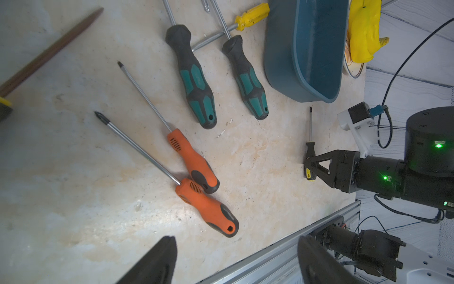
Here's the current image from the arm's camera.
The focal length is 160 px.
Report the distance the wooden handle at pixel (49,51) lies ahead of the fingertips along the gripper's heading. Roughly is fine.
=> 75 millimeters.
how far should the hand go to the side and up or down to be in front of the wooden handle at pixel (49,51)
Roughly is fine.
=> Left by 137 millimeters and up by 96 millimeters.
